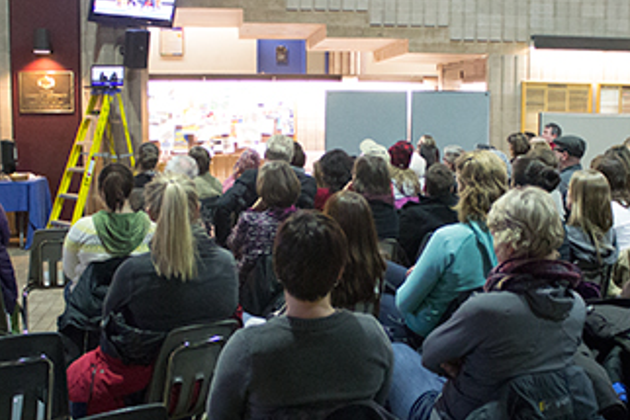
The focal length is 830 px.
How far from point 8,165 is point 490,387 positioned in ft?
33.4

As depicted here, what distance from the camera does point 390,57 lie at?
49.2 ft

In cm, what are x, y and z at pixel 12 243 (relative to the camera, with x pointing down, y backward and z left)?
(48, -1187, 423)

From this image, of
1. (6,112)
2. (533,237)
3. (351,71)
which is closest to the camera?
(533,237)

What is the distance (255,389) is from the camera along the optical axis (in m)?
2.23

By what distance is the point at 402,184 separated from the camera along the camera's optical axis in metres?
6.56

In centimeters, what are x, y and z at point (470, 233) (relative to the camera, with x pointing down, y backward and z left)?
(10, -356, -68)

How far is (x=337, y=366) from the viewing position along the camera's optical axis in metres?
2.26

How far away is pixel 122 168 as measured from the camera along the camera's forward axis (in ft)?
14.0

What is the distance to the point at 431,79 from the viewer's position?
1789 cm

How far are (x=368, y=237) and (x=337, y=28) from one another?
1019cm

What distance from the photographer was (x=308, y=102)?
15.4 meters

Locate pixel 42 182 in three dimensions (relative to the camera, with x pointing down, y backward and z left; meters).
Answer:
(-0.38, -12.02, 3.86)

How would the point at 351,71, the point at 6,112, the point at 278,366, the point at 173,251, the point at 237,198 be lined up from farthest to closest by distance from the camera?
the point at 351,71 > the point at 6,112 > the point at 237,198 > the point at 173,251 > the point at 278,366

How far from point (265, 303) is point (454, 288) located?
3.69 feet

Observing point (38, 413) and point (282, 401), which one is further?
point (38, 413)

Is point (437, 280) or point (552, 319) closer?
point (552, 319)

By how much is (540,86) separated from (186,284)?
11132 mm

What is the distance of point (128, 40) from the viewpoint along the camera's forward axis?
11965 millimetres

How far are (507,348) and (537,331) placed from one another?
0.11 metres

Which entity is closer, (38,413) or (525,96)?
(38,413)

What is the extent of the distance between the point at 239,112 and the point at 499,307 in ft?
42.0

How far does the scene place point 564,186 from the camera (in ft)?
22.0
